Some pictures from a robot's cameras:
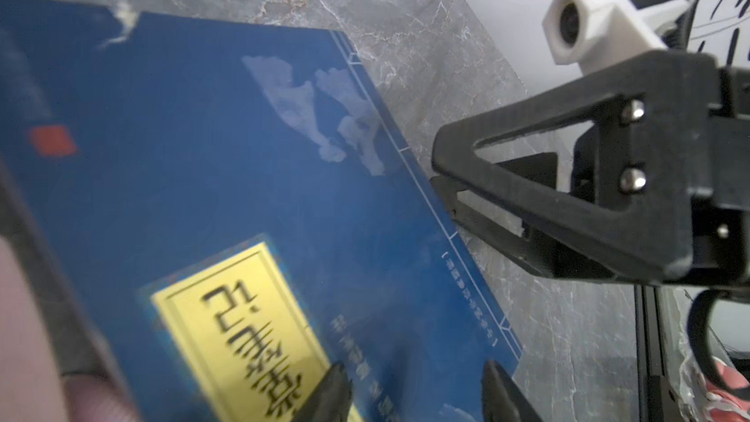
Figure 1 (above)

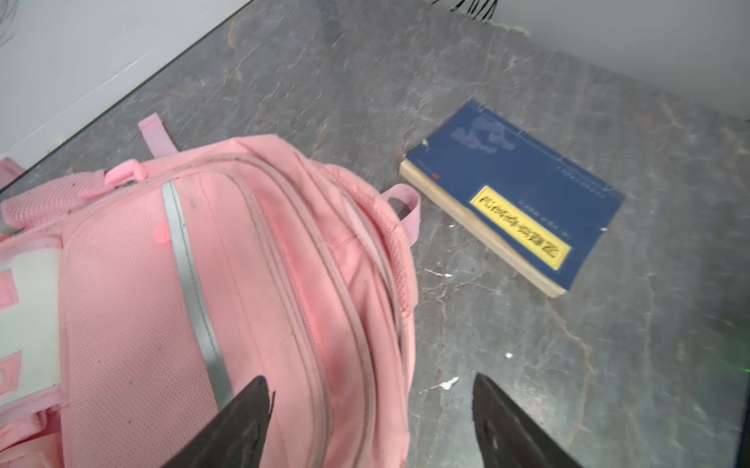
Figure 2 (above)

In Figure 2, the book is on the right.
